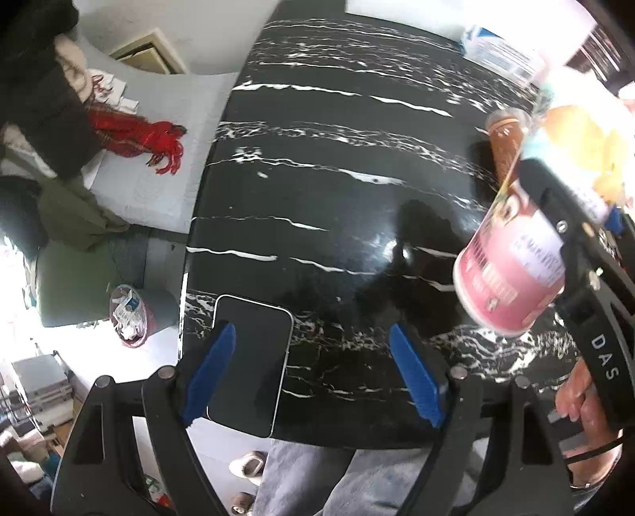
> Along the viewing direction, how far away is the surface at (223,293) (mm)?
about 213 mm
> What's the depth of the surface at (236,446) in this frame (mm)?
about 938 mm
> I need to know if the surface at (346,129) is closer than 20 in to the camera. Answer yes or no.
yes
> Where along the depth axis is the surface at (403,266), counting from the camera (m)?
about 0.205 m
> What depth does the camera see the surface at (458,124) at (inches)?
about 8.2 in
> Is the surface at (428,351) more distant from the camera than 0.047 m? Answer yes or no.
yes
